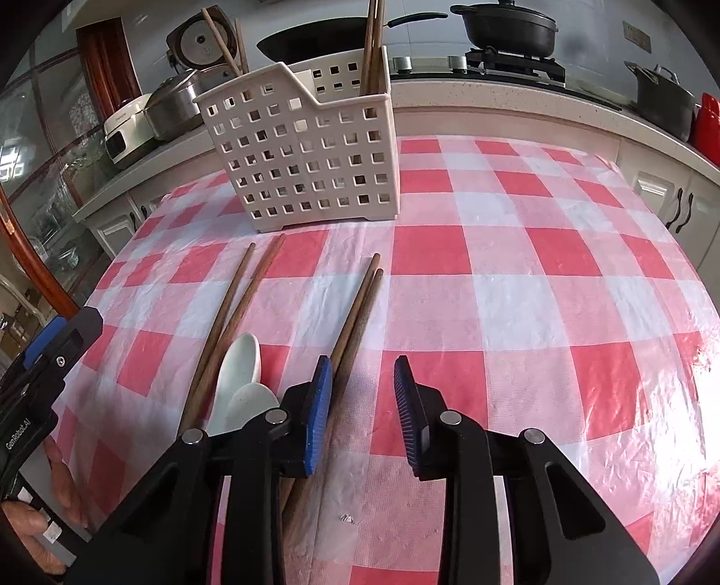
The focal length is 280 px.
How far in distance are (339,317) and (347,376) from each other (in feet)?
0.136

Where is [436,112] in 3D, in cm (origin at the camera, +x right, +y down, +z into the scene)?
(11.2, -27.7, 33.9)

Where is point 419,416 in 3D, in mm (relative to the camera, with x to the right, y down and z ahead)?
(18, 36, 78)

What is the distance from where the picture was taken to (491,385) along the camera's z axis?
12.8 cm

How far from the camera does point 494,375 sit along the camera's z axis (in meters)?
0.131

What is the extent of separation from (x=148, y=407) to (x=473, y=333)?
0.229 metres

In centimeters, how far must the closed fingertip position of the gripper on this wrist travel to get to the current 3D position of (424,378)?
3.3

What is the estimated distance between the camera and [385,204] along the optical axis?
220mm

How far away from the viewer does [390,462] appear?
0.113 m

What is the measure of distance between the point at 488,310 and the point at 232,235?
0.839 ft

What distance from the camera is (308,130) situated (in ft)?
0.572

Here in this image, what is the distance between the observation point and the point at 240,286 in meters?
0.211

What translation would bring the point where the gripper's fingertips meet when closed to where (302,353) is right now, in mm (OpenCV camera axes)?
(-36, -3, 32)

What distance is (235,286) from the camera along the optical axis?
0.209m

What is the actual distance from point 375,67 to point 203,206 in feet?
1.016

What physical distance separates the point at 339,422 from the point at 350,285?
9.3 cm

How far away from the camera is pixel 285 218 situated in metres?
0.242

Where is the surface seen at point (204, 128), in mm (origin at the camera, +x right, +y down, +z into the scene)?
(-341, -367, 449)

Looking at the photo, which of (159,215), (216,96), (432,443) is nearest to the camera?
(432,443)

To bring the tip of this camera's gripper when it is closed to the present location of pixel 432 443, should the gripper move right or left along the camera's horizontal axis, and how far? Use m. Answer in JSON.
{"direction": "right", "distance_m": 0.019}

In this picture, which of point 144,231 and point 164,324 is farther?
point 144,231

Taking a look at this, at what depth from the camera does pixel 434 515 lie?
0.092 metres

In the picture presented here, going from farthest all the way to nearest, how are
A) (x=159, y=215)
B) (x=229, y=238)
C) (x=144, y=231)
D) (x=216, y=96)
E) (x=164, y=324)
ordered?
1. (x=159, y=215)
2. (x=144, y=231)
3. (x=229, y=238)
4. (x=164, y=324)
5. (x=216, y=96)

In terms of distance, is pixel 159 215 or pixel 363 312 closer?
pixel 363 312

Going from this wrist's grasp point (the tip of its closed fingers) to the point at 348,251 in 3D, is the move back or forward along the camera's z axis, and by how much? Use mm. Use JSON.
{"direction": "forward", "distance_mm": 85}

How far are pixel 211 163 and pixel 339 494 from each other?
0.571 m

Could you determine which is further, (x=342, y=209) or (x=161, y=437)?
(x=342, y=209)
